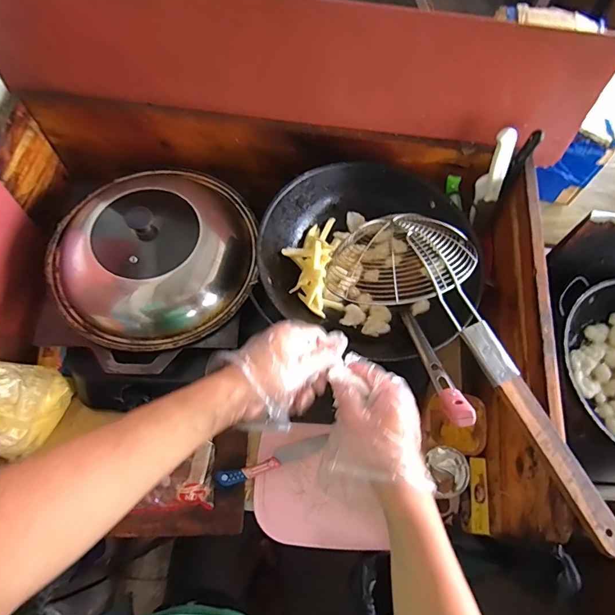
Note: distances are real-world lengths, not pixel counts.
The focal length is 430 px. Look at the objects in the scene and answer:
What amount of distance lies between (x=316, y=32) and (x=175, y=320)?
18.35 inches

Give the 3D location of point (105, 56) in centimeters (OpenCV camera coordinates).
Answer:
(-31.6, -39.3, 70.8)

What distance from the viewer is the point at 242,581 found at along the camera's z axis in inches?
51.95

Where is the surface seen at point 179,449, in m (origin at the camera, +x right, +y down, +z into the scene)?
(-0.115, 0.129, 0.394)

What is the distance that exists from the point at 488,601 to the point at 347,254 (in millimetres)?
1433

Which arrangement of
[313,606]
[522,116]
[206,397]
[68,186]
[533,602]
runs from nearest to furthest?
[206,397], [522,116], [68,186], [313,606], [533,602]

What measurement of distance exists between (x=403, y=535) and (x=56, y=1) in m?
0.804

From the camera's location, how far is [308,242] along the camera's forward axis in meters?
0.723

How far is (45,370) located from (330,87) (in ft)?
2.050

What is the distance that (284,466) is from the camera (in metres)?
0.738

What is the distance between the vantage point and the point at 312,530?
0.681 meters

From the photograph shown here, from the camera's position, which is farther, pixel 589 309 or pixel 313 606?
pixel 313 606

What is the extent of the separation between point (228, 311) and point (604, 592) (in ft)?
4.268

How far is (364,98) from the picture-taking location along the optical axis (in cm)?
68.6

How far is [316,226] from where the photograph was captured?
28.83 inches

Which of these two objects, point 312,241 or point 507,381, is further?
point 312,241

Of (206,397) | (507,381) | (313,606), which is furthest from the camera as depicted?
(313,606)

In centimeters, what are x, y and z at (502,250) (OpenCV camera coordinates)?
(32.9, -9.6, 71.7)

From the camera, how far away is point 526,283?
61.9 centimetres

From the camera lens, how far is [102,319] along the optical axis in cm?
70.1

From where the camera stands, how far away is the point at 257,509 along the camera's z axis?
70.2 cm

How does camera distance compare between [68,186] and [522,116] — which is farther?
[68,186]

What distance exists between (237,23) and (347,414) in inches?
21.61
